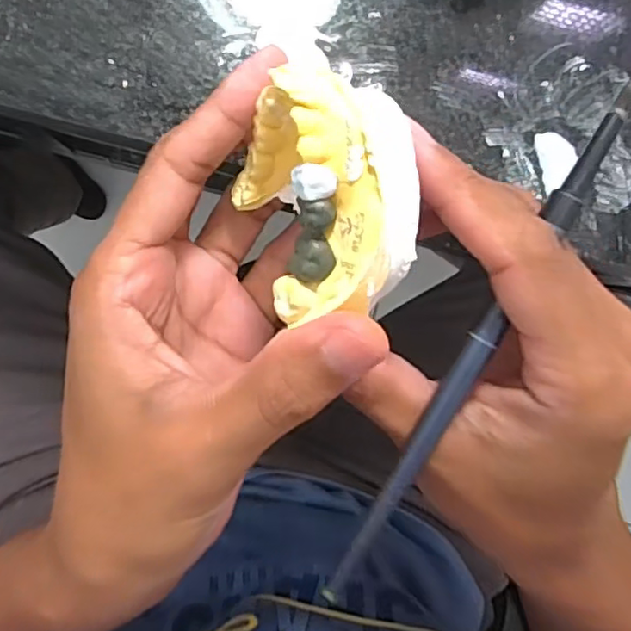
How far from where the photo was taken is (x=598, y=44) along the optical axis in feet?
0.79

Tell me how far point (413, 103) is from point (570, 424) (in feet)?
0.43

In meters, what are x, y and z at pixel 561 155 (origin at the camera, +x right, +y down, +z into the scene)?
(0.098, -0.067, 0.243)

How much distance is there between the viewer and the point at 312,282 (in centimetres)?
14.7

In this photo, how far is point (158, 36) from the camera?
21.5 centimetres

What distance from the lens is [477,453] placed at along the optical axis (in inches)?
7.34

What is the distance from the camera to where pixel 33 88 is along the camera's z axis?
0.690 feet

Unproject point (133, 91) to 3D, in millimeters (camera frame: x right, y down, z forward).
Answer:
(-71, -88, 217)

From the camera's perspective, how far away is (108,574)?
0.17 metres

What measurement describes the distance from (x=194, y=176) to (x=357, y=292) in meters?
0.06

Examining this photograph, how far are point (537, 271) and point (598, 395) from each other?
34 millimetres

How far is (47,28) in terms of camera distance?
20.9cm

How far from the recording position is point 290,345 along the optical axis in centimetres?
14.4

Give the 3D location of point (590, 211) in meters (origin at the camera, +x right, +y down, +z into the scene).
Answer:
(0.109, -0.045, 0.248)

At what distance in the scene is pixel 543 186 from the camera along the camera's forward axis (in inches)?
9.56

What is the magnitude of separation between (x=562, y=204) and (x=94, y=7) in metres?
0.18

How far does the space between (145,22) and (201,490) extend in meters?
0.17
